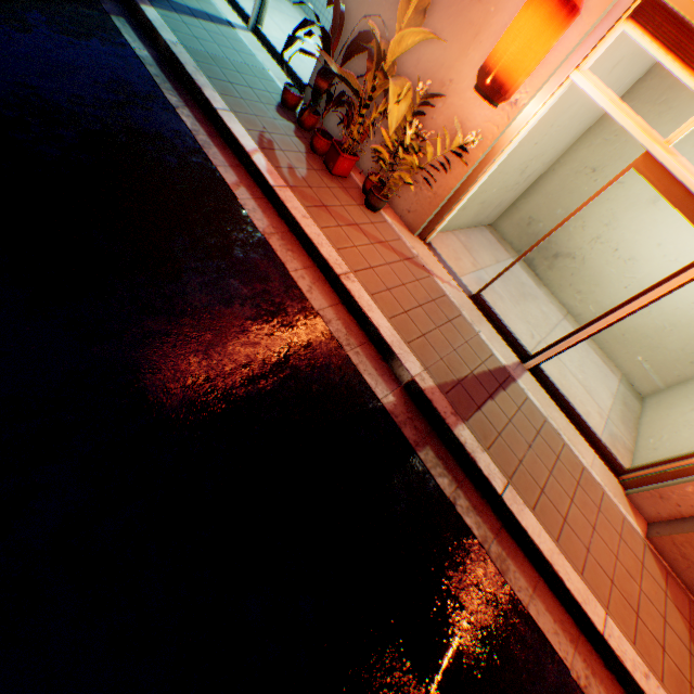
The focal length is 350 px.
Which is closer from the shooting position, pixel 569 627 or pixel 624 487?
pixel 569 627

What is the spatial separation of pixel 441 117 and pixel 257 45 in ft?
13.3

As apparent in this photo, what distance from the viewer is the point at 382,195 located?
492 cm

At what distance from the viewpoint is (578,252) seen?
6508 mm

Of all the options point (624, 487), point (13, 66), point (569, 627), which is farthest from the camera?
point (624, 487)

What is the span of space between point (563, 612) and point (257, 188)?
5.48 metres

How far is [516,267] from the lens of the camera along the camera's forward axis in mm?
6836

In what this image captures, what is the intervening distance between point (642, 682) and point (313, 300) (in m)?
4.52

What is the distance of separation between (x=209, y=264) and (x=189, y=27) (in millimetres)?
4541

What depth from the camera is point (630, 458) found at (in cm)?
503

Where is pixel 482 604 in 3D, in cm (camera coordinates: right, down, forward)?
(111, 212, 285)

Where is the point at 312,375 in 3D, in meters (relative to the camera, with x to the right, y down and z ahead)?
(-0.32, 0.27, 3.21)

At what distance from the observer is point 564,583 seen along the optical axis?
3.14 metres

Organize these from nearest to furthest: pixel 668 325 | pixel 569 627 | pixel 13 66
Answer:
pixel 569 627 < pixel 13 66 < pixel 668 325

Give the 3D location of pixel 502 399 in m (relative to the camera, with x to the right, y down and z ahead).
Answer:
(1.87, 0.63, 4.18)

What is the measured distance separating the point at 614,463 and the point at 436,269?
137 inches

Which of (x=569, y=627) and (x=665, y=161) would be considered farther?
(x=665, y=161)

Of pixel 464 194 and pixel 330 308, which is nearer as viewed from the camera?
pixel 330 308

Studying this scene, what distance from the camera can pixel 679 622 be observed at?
12.0 feet

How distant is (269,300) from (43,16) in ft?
14.2

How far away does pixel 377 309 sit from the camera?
388cm

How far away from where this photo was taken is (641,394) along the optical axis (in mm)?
6527

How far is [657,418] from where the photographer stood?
5539 mm
